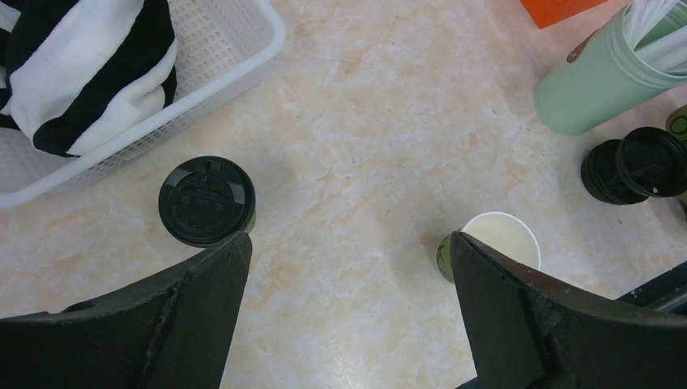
Q1. In a top-to-bottom list of what's in the photo, would the green cup located at (604,81) be placed ahead of the black lid located at (206,203)?
A1. yes

Q2. If the gripper swept sideways toward the green cup located at (604,81), which of its sides, right or left, would the gripper reach last, as seen from the camera?
A2. right

Q3. Would the black lid located at (206,203) have to move leftward in the picture to reach its centre?
A3. no

Q4. A tight bounding box around the black lid located at (206,203) must grow to also include the green cup located at (604,81). Which side edge has to be pushed outward, the right or left one?
A4. right

Q5. If the photo is cropped starting at the upper edge, would the green cup located at (604,81) be removed before the black lid located at (206,203)?
A5. yes

